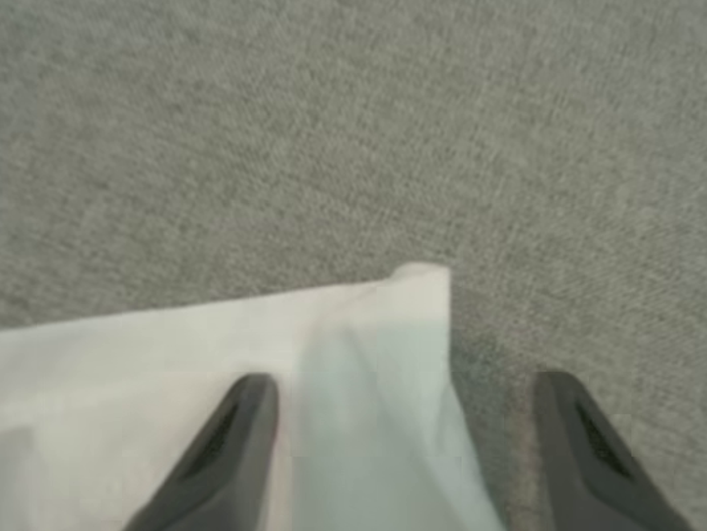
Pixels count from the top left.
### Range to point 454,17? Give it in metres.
0.129

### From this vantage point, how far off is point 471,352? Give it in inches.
4.2

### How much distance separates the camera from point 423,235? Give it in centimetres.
11.3

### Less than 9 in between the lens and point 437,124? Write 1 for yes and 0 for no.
1

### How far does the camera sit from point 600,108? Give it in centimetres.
12.7

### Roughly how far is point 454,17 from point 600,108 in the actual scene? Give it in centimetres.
3.3

